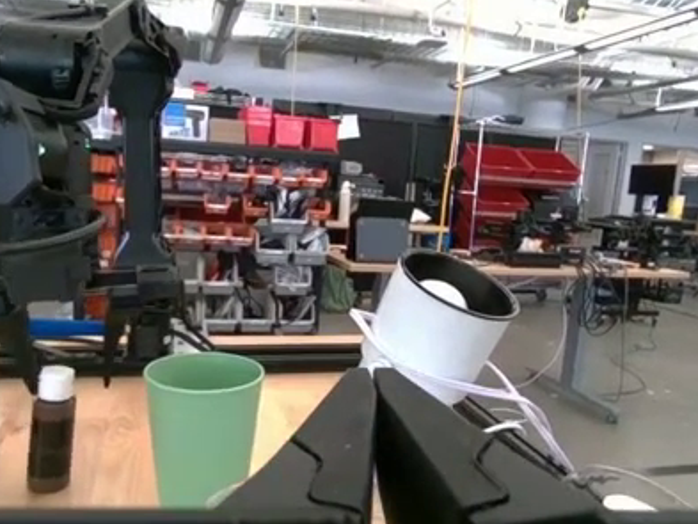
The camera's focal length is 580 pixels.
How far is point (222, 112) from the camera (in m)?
2.230
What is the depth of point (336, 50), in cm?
469.2
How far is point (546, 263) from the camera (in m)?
2.565
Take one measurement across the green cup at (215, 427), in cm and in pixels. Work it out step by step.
Physical span ≈ 7.2 cm
Edges: (151, 435), (255, 423)
Span in pixels = √((255 − 151)² + (435 − 423)²) = 105 px
